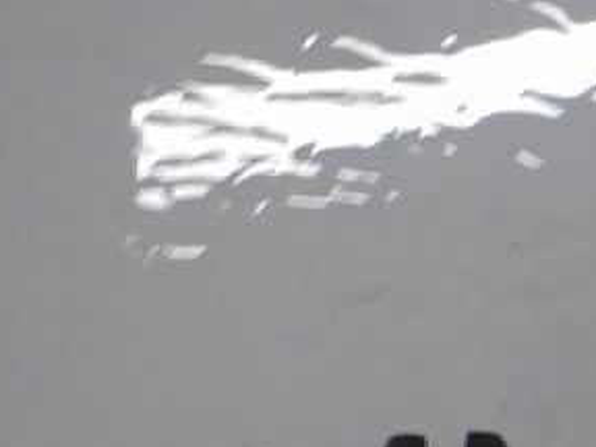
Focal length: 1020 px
<question>Taking 20in as the threshold, is the surface at (222, 383) beyond it from the camera?</question>
<answer>no</answer>
<question>How far off is the surface at (352, 116) from the surface at (27, 83)? (Unit: inches)</question>
<answer>2.9in</answer>
<question>What's the depth to the surface at (369, 96)? (Unit: inches)</question>
<answer>9.8in</answer>
<question>What distance is the surface at (340, 210) from the camera at? (Unit: inches)</question>
<answer>9.3in</answer>
<question>Find out if the surface at (352, 116) is farther than 6.5in from the camera</question>
<answer>yes</answer>
